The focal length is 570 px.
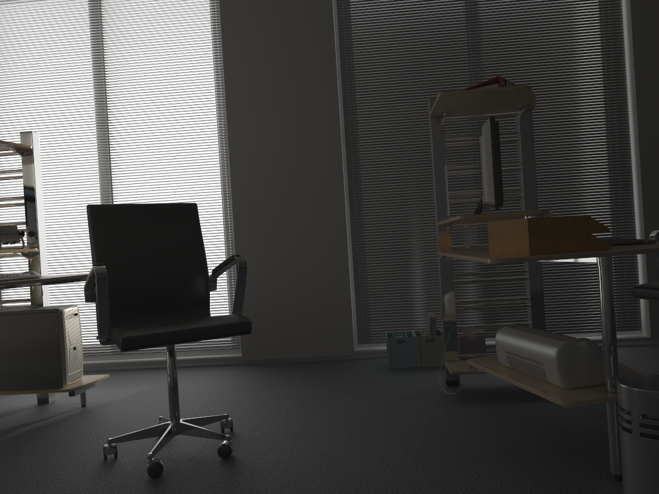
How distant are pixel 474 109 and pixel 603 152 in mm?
1509

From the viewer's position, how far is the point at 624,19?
393 cm

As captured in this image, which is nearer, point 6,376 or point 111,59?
point 6,376

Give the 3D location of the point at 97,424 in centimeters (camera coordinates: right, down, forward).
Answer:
(-114, 87, 279)

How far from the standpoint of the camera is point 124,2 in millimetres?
4290

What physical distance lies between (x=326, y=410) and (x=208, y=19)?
302cm

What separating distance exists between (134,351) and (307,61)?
8.10ft

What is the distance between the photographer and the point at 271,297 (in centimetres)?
403

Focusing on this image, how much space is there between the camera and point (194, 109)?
4.26 meters

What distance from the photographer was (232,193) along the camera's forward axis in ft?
13.3

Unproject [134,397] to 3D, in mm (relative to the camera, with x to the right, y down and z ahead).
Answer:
(-1121, 866, 3275)

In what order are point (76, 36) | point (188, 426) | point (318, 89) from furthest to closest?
point (76, 36)
point (318, 89)
point (188, 426)

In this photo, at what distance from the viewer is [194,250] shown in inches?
103

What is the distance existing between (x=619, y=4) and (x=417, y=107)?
1528 millimetres

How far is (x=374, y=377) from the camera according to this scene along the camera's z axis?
3412mm

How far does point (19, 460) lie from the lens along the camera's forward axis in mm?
2340

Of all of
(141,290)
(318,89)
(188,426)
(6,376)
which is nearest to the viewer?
(188,426)

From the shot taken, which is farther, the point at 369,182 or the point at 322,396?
the point at 369,182

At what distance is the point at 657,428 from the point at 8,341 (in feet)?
9.84

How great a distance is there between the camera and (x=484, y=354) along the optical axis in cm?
311

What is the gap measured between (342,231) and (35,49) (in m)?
2.74

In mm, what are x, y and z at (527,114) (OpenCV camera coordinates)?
(1060, -712, 3056)

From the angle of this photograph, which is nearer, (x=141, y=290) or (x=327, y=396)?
(x=141, y=290)
